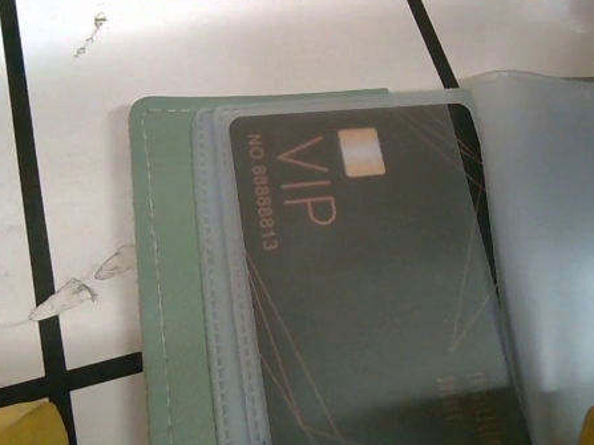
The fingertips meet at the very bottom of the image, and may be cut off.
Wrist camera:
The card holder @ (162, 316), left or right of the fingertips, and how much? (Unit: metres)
Looks like 0.029 m left.
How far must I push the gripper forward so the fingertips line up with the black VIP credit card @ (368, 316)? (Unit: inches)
0.5 in from the fingertips.
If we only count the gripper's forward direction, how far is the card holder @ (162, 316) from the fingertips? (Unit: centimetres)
1.1 cm forward.
